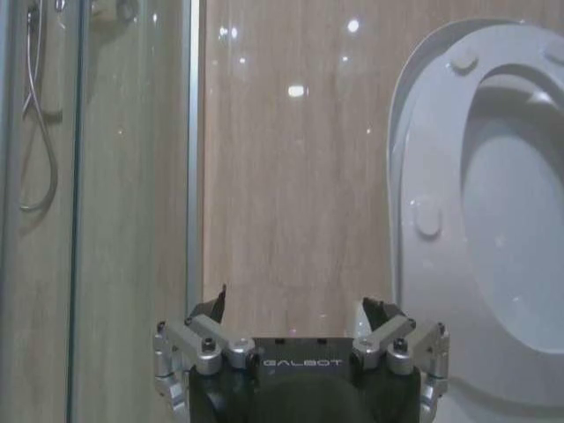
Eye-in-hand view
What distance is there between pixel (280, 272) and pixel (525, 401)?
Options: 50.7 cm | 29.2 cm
50.7 cm
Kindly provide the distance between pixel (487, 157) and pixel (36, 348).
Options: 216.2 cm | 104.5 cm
104.5 cm
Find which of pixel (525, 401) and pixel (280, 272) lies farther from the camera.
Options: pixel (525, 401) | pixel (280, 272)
pixel (280, 272)
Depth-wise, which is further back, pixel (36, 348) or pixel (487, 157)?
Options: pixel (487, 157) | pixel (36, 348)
pixel (36, 348)
